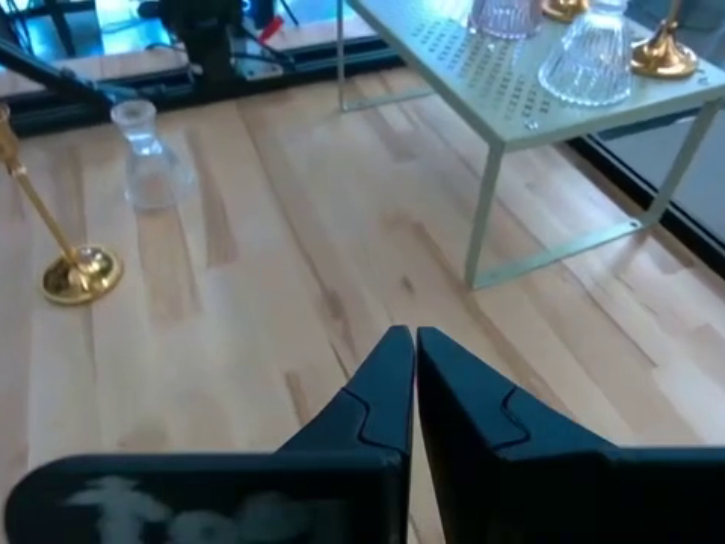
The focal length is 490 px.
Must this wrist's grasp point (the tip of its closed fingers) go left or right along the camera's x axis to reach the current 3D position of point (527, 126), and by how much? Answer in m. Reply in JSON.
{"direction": "right", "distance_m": 0.101}

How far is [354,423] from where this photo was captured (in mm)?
65

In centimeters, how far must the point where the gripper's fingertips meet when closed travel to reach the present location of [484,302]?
33.1

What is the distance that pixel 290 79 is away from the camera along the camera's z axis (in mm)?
656

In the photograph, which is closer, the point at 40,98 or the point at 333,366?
the point at 333,366

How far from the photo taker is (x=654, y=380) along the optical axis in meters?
0.38

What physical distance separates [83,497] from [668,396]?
1.402 ft

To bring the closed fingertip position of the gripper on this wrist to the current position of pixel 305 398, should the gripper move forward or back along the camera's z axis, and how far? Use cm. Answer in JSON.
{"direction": "forward", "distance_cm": 25.9}

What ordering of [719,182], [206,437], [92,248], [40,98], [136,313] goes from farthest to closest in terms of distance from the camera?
[719,182] → [40,98] → [92,248] → [136,313] → [206,437]

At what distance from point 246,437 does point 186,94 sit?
45.4 centimetres

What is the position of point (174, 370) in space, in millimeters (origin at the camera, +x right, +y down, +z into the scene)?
(-144, 76, 381)

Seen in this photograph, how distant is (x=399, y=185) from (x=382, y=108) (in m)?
0.16

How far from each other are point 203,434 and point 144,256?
19.2cm

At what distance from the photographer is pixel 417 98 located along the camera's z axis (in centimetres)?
64.9

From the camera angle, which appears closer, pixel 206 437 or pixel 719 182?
pixel 206 437

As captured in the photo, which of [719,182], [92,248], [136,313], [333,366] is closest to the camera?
[333,366]

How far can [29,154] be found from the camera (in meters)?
0.56

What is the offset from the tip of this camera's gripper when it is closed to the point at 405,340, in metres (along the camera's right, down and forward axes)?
(-0.005, -0.004, -0.011)

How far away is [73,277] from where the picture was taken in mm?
427

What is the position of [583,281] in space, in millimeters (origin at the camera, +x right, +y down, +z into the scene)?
(202, 9, 443)

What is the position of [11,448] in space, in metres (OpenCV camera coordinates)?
(-0.241, 0.121, 0.341)

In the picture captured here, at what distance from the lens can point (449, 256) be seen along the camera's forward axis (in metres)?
0.46

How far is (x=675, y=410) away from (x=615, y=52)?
26.9 cm

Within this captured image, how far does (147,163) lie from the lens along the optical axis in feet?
1.60

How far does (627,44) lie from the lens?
351 millimetres

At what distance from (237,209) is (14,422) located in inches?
10.11

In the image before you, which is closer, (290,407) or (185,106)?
(290,407)
